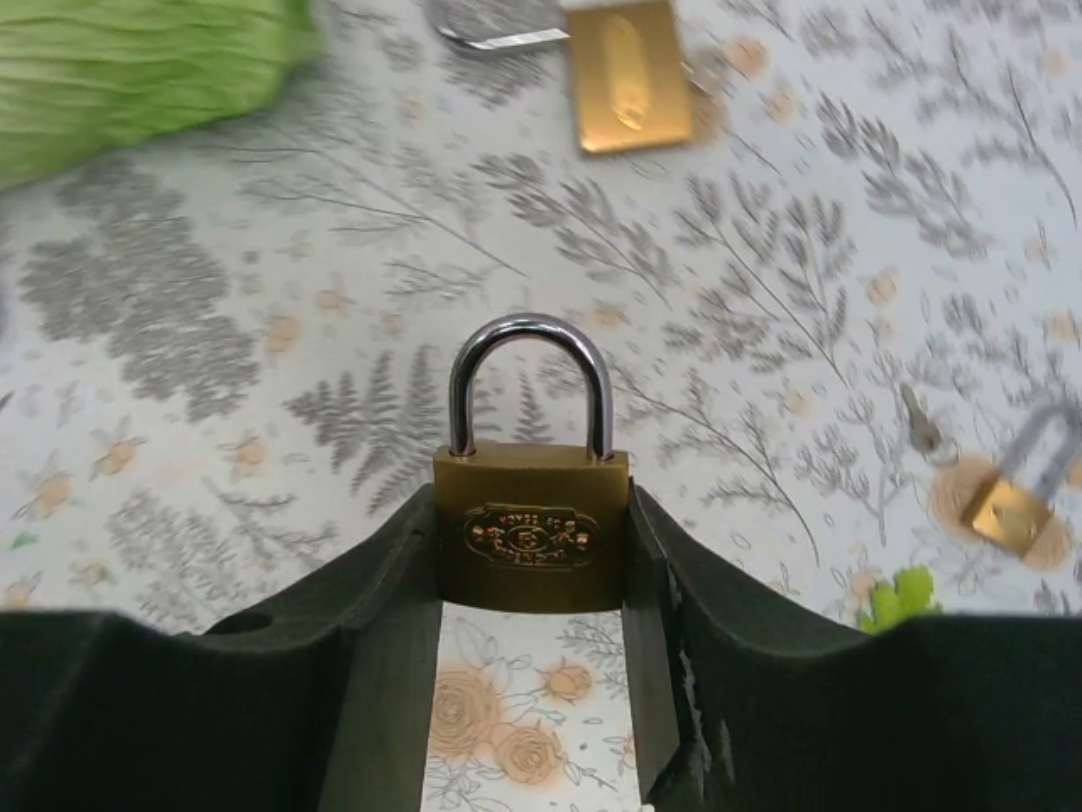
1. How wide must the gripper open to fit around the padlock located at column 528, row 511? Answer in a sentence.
The padlock located at column 528, row 511 is roughly 3.8cm across.
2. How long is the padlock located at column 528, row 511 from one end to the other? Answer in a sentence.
In real life, the padlock located at column 528, row 511 is about 5.9cm long.
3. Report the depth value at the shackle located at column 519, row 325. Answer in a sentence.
The shackle located at column 519, row 325 lies at roughly 13.1cm from the camera.
